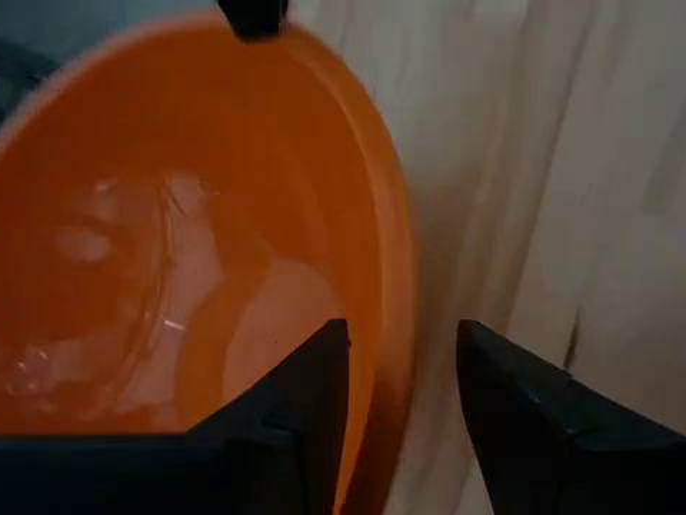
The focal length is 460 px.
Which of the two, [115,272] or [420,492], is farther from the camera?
[115,272]

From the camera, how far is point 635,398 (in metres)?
0.135

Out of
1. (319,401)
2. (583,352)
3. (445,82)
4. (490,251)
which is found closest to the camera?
(319,401)

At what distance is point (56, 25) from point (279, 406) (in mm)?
3028

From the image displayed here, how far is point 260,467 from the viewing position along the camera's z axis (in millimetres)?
42

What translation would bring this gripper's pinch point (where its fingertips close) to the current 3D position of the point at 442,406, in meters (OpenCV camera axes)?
(0.021, 0.036, 0.063)

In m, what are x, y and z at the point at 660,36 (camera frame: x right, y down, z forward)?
(0.105, -0.073, 0.146)

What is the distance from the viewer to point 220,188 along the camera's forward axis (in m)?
0.199

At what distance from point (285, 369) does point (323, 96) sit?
0.087 meters

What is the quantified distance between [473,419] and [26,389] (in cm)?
19.1

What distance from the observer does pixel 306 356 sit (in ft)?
0.272

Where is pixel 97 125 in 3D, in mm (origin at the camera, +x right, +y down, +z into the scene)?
(-98, -53, 191)

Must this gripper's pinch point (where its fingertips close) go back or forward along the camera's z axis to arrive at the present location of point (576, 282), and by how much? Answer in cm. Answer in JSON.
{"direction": "forward", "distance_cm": 4.2}

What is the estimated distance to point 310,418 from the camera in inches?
2.46

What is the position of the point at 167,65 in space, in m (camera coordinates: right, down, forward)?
(-0.063, -0.069, 0.171)

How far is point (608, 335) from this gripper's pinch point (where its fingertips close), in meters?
0.076

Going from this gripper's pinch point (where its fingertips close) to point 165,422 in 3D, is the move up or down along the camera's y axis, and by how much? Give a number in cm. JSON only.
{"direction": "down", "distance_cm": 4.9}

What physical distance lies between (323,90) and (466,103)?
0.078 metres

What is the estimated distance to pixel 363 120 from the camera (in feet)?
0.400

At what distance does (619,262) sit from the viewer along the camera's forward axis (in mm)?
144

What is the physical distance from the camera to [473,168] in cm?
17.9

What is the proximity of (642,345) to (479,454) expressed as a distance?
81mm

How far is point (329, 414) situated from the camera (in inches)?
2.99

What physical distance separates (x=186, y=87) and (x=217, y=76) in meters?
0.017

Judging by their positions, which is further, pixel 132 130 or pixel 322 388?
pixel 132 130

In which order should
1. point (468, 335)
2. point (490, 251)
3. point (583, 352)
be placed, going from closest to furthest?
1. point (468, 335)
2. point (583, 352)
3. point (490, 251)

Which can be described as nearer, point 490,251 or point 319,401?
point 319,401
